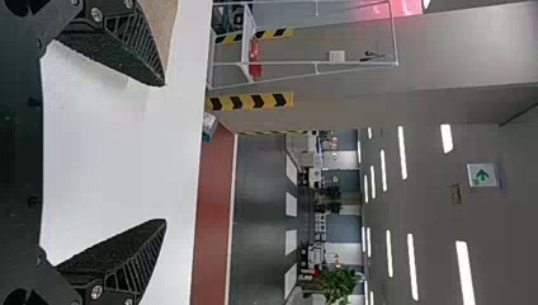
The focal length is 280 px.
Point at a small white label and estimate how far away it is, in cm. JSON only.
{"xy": [482, 174], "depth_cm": 264.7}
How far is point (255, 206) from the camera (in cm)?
410.1
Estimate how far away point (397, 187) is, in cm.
701.5
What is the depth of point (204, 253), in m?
2.502
